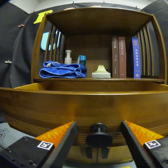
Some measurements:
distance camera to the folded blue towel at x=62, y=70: 343 mm
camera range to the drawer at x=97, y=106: 133 mm
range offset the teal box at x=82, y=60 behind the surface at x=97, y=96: 389 mm
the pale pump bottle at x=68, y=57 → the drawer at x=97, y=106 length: 475 mm
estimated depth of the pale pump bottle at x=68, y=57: 538 mm
